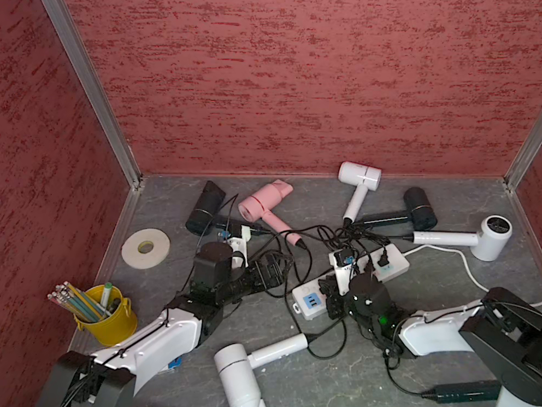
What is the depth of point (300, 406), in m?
0.82
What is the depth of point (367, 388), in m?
0.84
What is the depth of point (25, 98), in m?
0.79
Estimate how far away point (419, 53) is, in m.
0.95
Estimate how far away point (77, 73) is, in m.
0.96
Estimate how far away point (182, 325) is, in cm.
59.5
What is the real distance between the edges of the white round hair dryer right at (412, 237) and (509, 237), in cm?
23.3
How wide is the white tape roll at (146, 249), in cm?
12.2
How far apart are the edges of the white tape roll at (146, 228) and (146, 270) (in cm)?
12.6
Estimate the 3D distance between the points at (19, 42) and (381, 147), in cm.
88.9
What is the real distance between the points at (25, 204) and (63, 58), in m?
0.36
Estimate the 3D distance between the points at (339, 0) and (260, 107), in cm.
33.7
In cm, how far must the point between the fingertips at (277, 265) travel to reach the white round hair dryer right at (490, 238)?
53.4
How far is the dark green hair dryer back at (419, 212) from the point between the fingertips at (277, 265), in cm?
44.4
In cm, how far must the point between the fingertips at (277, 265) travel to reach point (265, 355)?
19.3
